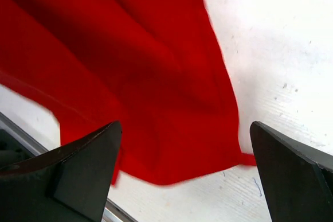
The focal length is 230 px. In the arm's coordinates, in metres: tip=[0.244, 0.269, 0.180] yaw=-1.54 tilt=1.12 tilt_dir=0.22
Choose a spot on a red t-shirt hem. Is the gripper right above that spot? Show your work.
Red t-shirt hem: pixel (143, 90)
Spot straight below the gripper: (232, 137)
Offset right in the image ≈ -0.115 m
Offset up in the image ≈ 0.066 m
Image right, in the arm's axes = (cos(yaw), sin(yaw)) = (cos(-1.54), sin(-1.54)) = (0.031, -1.000)
Image up, in the arm's axes = (-sin(yaw), cos(yaw)) = (1.000, 0.031)
Move = offset right × image right + offset up × image up = -0.115 × (0.031, -1.000) + 0.066 × (1.000, 0.031) = (0.062, 0.117) m
New position = tip + move = (0.244, 0.269) + (0.062, 0.117) = (0.306, 0.386) m
Distance to move = √(0.062² + 0.117²) = 0.132 m
Lined up (within 0.02 m)? 0.132 ≥ 0.02, so no
